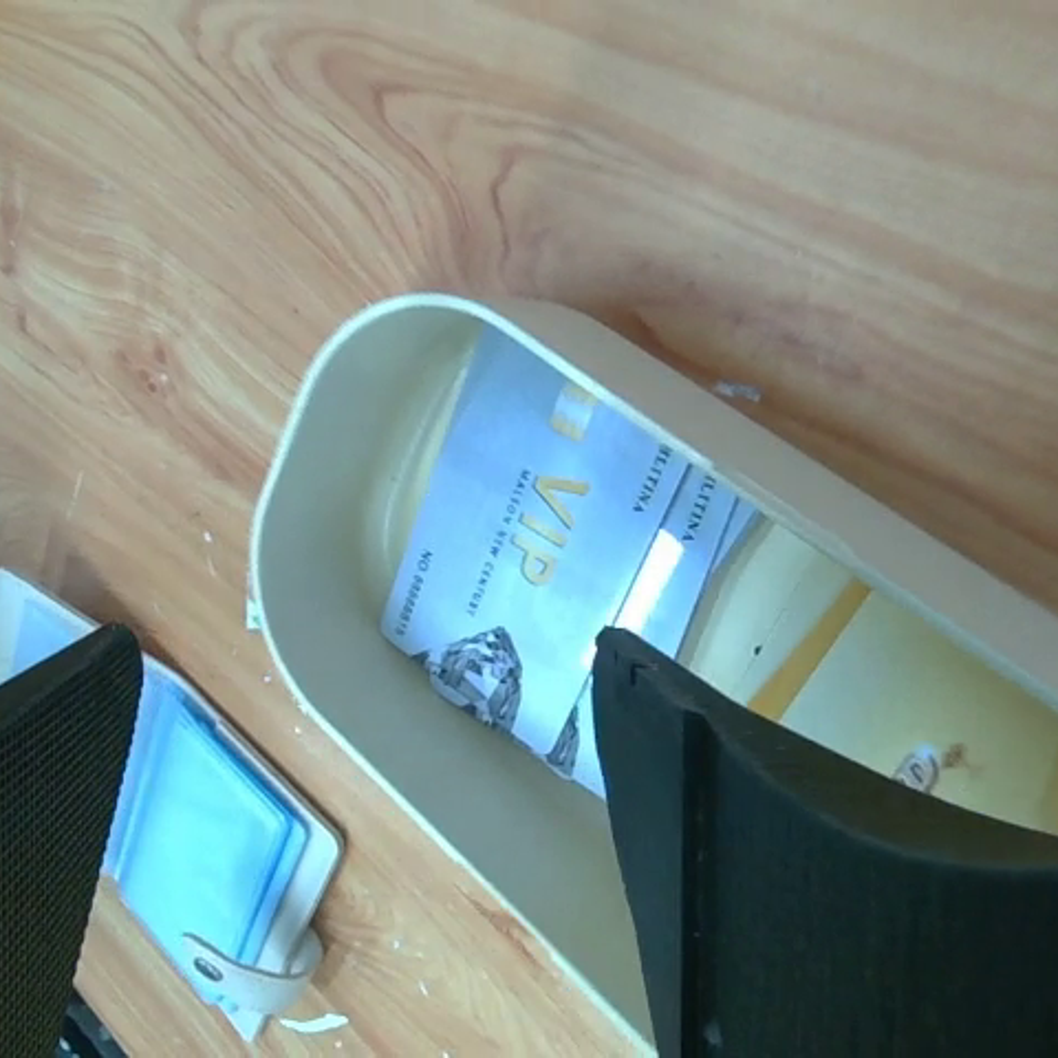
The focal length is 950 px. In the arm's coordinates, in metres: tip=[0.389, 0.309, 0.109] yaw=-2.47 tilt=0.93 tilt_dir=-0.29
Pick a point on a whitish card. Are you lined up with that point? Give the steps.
Whitish card: pixel (538, 549)
Where the gripper would land if lowered straight down: (573, 578)
Gap right in the image ≈ -0.008 m
Gap up in the image ≈ 0.005 m
Image right, in the arm's axes = (cos(yaw), sin(yaw)) = (cos(-2.47), sin(-2.47)) = (-0.783, -0.622)
Image up, in the arm's axes = (-sin(yaw), cos(yaw)) = (0.622, -0.783)
Move = gap right × image right + gap up × image up = -0.008 × (-0.783, -0.622) + 0.005 × (0.622, -0.783) = (0.009, 0.001) m
Goal = tip + move = (0.389, 0.309) + (0.009, 0.001) = (0.398, 0.310) m
Length of the move = √(0.009² + 0.001²) = 0.009 m
Lined up (within 0.02 m)? 0.009 < 0.02, so yes
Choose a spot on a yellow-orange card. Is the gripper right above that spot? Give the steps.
Yellow-orange card: pixel (999, 739)
Where the gripper would land if lowered straight down: (573, 578)
Gap right in the image ≈ 0.081 m
Gap up in the image ≈ -0.017 m
Image right, in the arm's axes = (cos(yaw), sin(yaw)) = (cos(-2.47), sin(-2.47)) = (-0.783, -0.622)
Image up, in the arm's axes = (-sin(yaw), cos(yaw)) = (0.622, -0.783)
Move = gap right × image right + gap up × image up = 0.081 × (-0.783, -0.622) + (-0.017) × (0.622, -0.783) = (-0.074, -0.037) m
Goal = tip + move = (0.389, 0.309) + (-0.074, -0.037) = (0.315, 0.272) m
Length of the move = √((-0.074)² + (-0.037)²) = 0.083 m
Lined up (within 0.02 m)? 0.083 ≥ 0.02, so no
